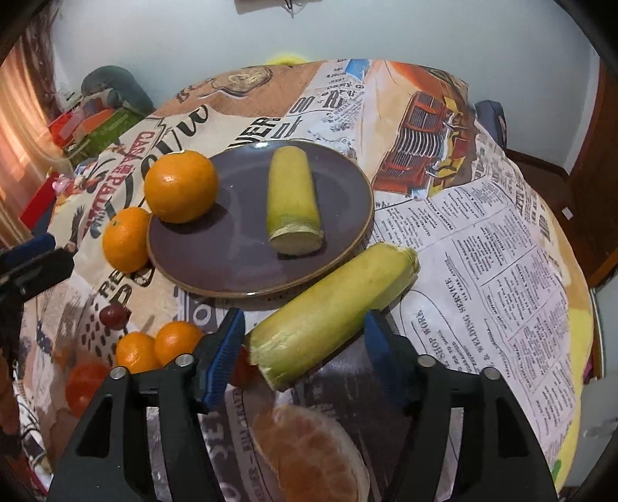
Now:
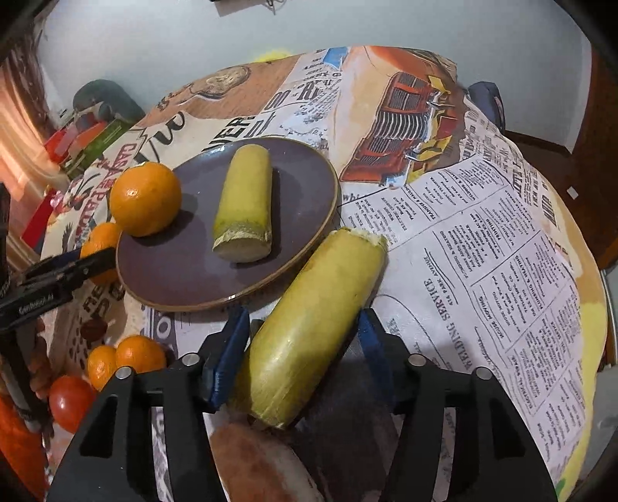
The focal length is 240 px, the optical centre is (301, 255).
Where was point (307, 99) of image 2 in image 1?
[333, 107]
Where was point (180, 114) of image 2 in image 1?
[203, 107]
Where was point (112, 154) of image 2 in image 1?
[128, 140]
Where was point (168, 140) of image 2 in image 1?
[191, 132]
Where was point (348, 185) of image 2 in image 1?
[379, 193]
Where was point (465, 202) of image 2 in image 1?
[476, 217]
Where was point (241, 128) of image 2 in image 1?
[268, 128]
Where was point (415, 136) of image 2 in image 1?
[433, 154]
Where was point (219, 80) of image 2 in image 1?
[240, 79]
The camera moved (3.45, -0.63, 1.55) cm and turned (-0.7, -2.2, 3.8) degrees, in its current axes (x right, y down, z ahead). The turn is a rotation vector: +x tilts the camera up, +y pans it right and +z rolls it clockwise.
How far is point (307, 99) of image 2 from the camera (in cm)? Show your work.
Match in image 1: (333, 107)
Lens distortion: too large to triangulate
Estimated depth ≈ 27.7 cm
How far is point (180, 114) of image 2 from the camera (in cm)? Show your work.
Match in image 1: (203, 107)
Lens distortion: too large to triangulate
Estimated depth ≈ 31.5 cm
